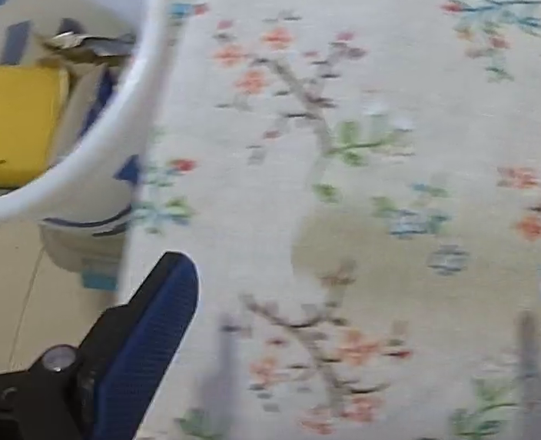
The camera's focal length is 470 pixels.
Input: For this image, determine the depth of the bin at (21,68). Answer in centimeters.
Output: 29.2 cm
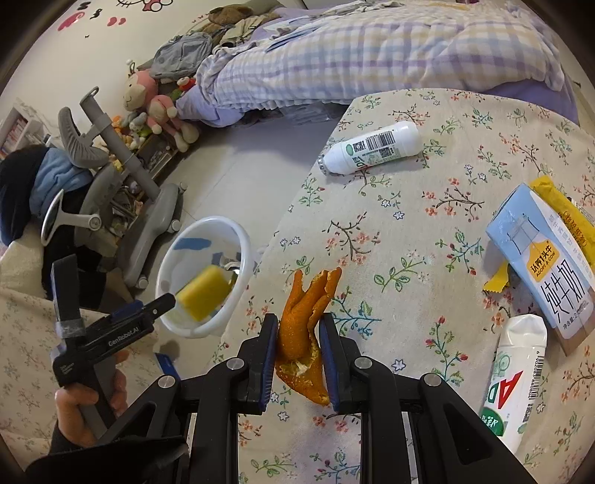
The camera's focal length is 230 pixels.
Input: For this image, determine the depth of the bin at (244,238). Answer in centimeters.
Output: 29.4 cm
